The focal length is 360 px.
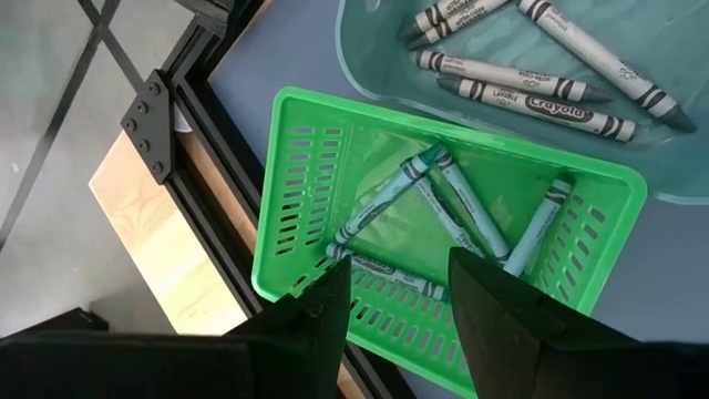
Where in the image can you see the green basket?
(331, 211)

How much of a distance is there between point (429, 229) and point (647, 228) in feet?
0.337

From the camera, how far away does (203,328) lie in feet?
1.055

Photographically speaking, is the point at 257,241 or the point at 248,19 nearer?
the point at 257,241

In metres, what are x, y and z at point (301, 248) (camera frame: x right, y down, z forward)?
(-0.034, 0.028, 0.219)

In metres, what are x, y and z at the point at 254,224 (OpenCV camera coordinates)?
(-0.071, 0.015, 0.247)

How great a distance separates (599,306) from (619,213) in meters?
0.083

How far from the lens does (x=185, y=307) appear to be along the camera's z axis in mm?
327

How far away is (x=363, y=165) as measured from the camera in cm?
21.7

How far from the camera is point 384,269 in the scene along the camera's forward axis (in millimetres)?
218

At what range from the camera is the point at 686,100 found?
14.7 cm

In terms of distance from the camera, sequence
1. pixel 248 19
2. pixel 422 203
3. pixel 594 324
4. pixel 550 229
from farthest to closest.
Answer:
pixel 248 19 > pixel 422 203 > pixel 550 229 > pixel 594 324

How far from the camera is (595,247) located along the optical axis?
13.2 centimetres

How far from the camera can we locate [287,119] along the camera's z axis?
0.573ft

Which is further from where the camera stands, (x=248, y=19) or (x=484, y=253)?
(x=248, y=19)

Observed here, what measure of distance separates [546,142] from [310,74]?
139 mm

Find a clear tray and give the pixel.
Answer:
(366, 55)

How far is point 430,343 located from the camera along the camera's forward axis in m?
0.180

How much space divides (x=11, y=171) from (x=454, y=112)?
2149 millimetres
